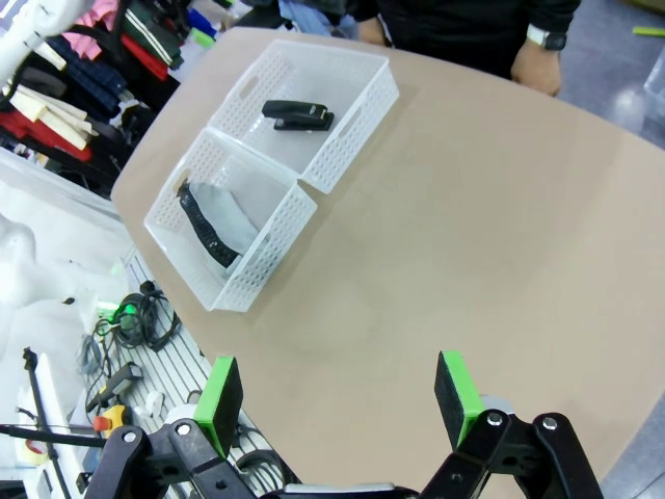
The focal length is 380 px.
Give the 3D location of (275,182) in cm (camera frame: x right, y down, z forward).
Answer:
(-9.2, -12.1, 60.1)

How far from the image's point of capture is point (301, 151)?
0.60 m

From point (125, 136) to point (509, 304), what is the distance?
3.67 metres

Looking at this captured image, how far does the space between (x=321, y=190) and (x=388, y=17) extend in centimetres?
38.5

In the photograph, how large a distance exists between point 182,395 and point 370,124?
673 mm

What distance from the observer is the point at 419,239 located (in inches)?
17.78

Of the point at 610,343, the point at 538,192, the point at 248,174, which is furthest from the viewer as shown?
the point at 248,174

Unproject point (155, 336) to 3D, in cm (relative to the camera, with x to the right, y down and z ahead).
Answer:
(-44.3, 19.8, 85.9)

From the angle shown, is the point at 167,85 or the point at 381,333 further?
the point at 167,85

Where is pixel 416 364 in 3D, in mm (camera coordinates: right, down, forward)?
(93, 121, 406)

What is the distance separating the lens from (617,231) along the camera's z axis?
0.33 metres

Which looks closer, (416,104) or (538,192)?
(538,192)

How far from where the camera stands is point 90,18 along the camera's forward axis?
1191 mm

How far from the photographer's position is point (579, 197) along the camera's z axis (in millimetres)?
365

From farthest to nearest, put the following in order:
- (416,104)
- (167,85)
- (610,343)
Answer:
1. (167,85)
2. (416,104)
3. (610,343)

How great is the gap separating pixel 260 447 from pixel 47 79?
6.304 feet

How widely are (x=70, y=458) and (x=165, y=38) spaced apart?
71.06 inches

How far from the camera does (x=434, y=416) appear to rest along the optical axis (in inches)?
14.80

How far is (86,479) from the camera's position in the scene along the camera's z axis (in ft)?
2.30

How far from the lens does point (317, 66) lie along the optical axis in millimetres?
616

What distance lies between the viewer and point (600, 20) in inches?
50.02

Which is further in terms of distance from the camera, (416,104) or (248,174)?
(248,174)

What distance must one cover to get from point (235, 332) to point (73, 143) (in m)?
1.78
